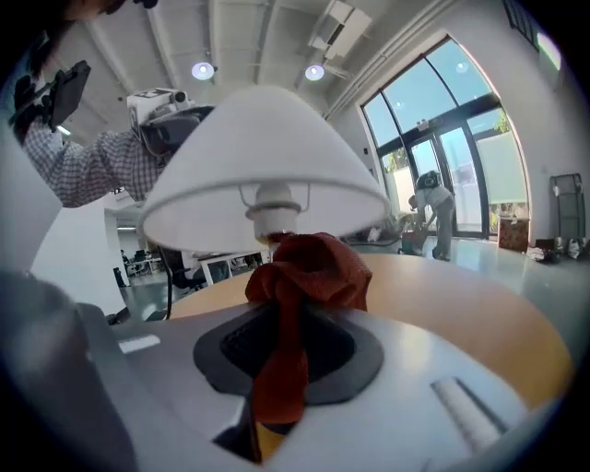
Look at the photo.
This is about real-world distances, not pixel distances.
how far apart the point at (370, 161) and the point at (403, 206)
4.9 ft

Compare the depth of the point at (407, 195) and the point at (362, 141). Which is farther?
the point at (362, 141)

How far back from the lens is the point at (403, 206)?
9.8 ft

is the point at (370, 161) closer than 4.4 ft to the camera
no

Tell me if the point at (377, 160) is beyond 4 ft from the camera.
yes

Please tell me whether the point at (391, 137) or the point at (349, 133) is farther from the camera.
the point at (349, 133)

